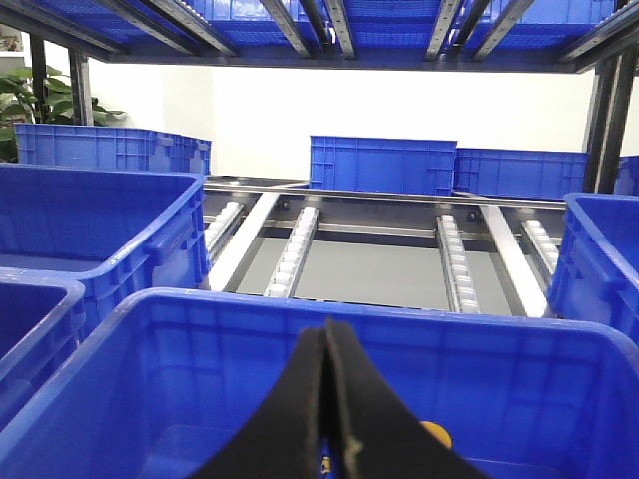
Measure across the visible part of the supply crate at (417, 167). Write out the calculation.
True size ~ 39.5 cm
Opposite edges: (310, 162), (454, 168)
Size in the image = sqrt((454 - 310)**2 + (168 - 162)**2) = 144 px
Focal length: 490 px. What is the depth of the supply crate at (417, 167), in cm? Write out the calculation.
Depth = focal length * true size / size in the image = 490 * 39.5 / 144 = 134.4 cm
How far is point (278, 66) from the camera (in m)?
1.816
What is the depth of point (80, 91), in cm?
187.2
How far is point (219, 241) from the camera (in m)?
0.932
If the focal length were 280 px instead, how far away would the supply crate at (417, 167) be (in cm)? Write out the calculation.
Depth = focal length * true size / size in the image = 280 * 39.5 / 144 = 76.8 cm
